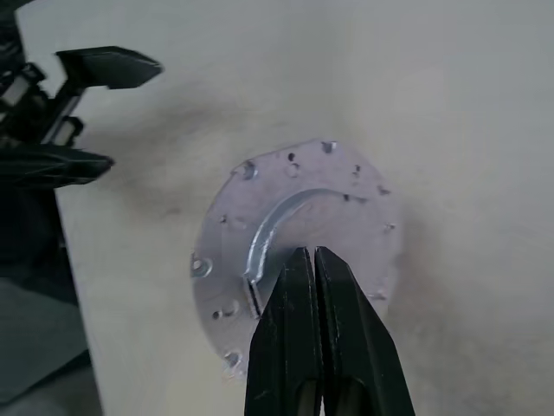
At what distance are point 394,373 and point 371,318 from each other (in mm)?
12

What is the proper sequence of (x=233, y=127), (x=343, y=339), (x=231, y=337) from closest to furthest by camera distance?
(x=343, y=339)
(x=231, y=337)
(x=233, y=127)

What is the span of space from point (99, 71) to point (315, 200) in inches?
7.67

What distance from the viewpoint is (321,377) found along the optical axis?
2.44 inches

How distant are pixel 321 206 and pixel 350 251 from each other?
0.066ft

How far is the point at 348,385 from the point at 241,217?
0.057m

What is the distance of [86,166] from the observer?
18.8cm

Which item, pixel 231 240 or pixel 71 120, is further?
pixel 71 120

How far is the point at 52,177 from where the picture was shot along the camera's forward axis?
0.191m

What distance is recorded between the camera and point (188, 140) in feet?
0.919

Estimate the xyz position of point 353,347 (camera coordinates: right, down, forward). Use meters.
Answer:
(0.015, 0.027, 0.065)

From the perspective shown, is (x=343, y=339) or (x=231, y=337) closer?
(x=343, y=339)

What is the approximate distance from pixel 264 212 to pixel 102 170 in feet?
0.435

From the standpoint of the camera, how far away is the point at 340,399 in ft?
0.204

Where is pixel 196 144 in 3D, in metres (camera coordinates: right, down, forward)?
(-0.063, -0.051, 0.277)

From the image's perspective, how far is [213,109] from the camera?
0.289 m

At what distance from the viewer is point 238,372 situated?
0.092m

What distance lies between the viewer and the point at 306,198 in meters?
0.112

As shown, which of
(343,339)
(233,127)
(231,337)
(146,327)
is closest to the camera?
(343,339)

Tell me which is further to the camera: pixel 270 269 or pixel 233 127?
pixel 233 127

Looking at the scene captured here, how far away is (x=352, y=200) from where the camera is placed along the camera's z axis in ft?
0.384

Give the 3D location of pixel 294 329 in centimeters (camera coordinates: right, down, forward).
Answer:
(0.4, 2.5, 6.9)

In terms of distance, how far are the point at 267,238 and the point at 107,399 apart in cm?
16.4
